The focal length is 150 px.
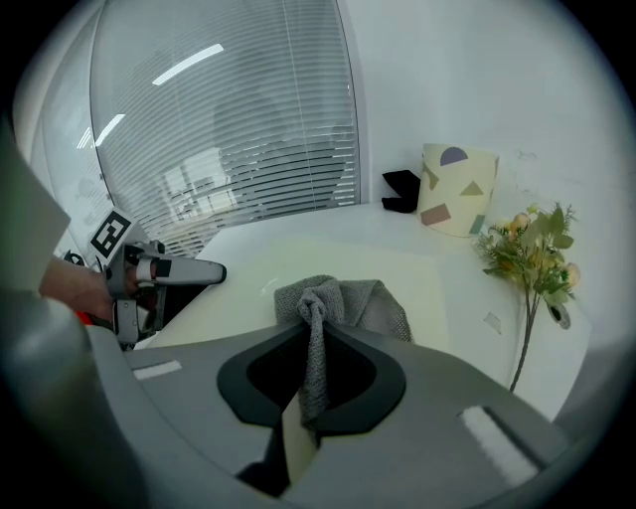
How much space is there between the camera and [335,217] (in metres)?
0.421

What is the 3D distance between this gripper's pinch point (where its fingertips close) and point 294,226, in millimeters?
334

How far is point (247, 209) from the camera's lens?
19.45 inches

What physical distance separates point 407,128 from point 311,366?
580 mm

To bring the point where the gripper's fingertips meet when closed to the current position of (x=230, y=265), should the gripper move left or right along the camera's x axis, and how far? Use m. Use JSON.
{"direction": "left", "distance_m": 0.183}

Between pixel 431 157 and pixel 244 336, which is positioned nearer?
pixel 244 336

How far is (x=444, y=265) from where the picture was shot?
20.6 cm

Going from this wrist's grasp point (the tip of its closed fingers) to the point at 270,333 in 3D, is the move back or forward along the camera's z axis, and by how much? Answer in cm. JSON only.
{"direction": "back", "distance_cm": 2.7}

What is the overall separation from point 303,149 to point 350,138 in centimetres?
14.8

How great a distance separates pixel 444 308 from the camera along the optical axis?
0.491 feet

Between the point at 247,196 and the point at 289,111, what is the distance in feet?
0.972

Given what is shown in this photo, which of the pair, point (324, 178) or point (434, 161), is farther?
point (324, 178)

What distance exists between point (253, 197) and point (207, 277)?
40.0cm

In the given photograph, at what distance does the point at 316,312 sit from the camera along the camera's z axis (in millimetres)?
100

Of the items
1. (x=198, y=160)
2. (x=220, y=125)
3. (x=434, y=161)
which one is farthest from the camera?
(x=198, y=160)

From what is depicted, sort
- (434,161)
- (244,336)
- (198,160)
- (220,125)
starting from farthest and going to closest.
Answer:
(198,160) → (220,125) → (434,161) → (244,336)

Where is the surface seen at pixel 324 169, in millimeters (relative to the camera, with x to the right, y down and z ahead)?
(20, -254, 448)

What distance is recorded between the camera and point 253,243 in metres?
0.366

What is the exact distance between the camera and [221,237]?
433 mm

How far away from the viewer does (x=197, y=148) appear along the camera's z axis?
0.350 metres

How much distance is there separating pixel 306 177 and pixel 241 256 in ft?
1.036

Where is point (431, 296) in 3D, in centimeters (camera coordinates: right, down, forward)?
(11.4, 4.8, 12.6)

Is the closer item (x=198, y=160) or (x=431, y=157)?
(x=431, y=157)

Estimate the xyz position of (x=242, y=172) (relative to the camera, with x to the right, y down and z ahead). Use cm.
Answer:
(-24.1, -24.5, 42.3)

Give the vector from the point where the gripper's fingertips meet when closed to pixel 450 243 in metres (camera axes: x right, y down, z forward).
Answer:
(0.278, -0.065, 0.143)

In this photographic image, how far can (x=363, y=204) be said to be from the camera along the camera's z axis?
0.473 meters

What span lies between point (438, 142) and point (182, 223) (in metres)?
0.996
